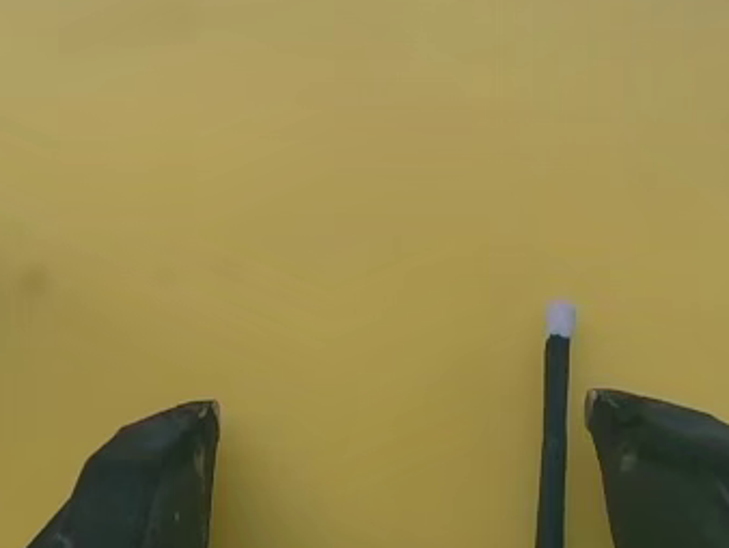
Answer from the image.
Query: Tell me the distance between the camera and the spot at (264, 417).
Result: About 10.9 cm.
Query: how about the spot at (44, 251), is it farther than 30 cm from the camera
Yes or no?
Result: No.
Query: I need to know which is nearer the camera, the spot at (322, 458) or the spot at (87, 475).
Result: The spot at (87, 475).
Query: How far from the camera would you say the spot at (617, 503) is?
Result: About 9.6 cm.
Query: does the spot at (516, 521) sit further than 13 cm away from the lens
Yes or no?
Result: No.
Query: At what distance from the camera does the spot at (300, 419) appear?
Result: About 10.9 cm.
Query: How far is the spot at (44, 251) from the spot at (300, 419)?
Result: About 5.3 cm.
